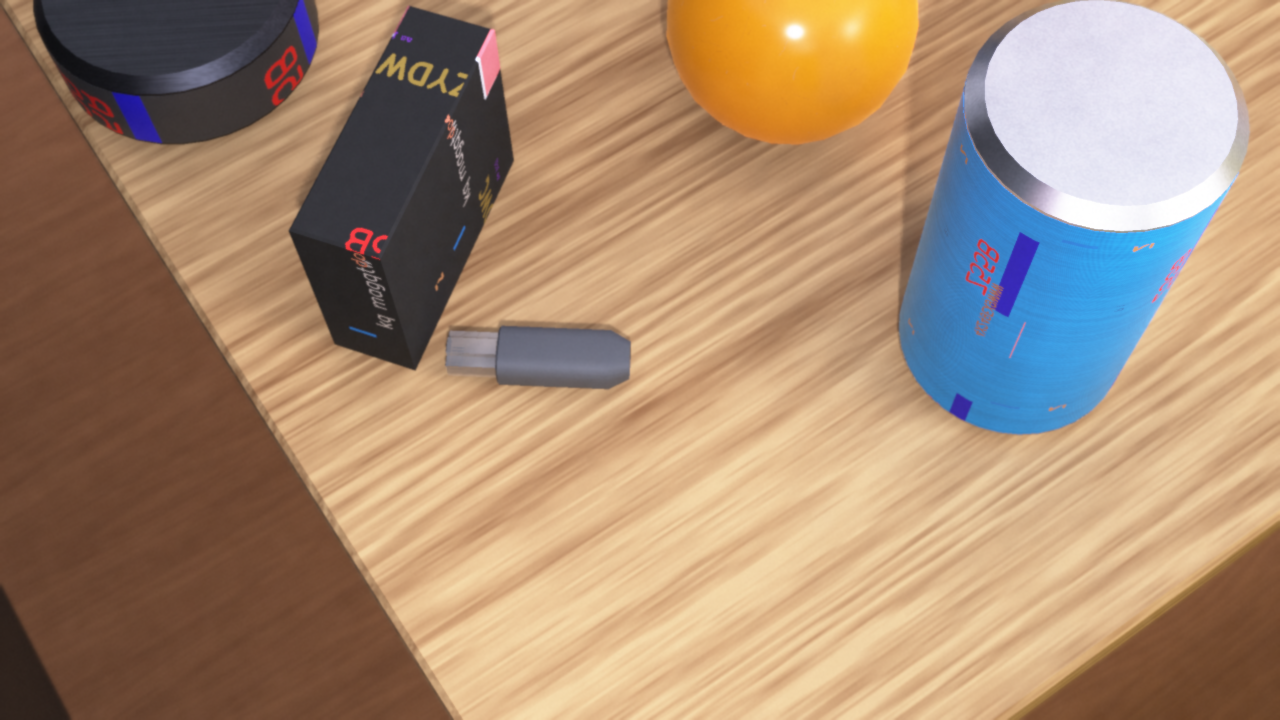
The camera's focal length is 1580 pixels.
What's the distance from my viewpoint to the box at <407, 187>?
About 16.6 inches from the camera.
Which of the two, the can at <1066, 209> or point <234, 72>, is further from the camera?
Point <234, 72> is the farther one.
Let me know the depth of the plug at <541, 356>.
That's 18.1 inches.
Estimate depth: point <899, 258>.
19.2 inches or so.
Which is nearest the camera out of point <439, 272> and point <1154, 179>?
I'd say point <1154, 179>.
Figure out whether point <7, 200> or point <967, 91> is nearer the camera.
It looks like point <967, 91> is nearer.
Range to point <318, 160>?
The camera is 19.9 inches from point <318, 160>.
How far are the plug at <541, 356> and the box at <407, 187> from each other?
Straight line: 2.7 inches.
